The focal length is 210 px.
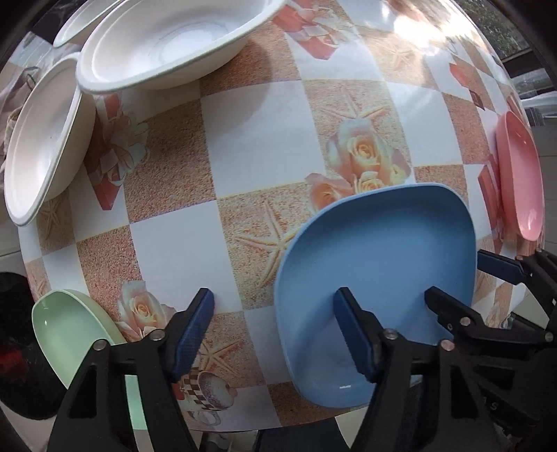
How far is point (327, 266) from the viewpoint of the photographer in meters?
0.107

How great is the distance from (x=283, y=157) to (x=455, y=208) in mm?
116

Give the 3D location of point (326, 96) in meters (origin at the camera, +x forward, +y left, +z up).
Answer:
(0.098, -0.029, 0.077)

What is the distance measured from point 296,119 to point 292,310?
0.099 meters

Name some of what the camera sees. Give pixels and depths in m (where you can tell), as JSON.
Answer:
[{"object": "blue plate", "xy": [379, 285], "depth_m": 0.111}, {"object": "green plate", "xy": [69, 330]}, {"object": "table", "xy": [264, 146], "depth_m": 0.102}]

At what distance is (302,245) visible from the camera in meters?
0.105

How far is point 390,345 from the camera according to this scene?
59 mm

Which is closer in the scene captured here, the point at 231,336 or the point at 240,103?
the point at 240,103

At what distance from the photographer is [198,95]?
3.76 inches

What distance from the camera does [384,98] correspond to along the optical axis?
99mm

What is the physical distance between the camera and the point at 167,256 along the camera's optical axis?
10.9 centimetres

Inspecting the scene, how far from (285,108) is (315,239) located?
0.232ft

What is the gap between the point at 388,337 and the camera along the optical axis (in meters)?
0.063

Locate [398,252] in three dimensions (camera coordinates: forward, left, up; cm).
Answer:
(11.0, -7.2, -0.9)

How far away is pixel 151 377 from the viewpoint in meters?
0.047

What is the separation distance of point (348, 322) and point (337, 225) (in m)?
0.048
